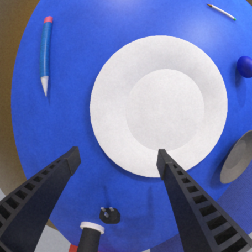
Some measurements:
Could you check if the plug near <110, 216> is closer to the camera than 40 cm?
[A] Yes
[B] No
[A] Yes
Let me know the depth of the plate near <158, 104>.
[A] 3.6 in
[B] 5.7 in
[B] 5.7 in
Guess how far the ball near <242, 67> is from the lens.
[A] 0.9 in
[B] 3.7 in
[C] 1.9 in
[B] 3.7 in
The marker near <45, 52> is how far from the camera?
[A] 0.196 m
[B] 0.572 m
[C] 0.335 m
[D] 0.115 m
[D] 0.115 m
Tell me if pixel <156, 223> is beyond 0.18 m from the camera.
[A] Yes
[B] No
[A] Yes
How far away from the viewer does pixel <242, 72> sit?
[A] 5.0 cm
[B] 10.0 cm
[B] 10.0 cm
